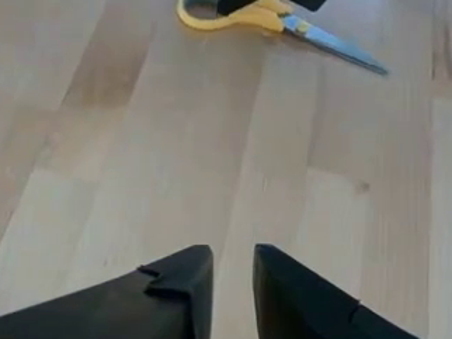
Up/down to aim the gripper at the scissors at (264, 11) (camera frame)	up
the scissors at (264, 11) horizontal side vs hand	right
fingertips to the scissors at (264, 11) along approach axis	32 cm
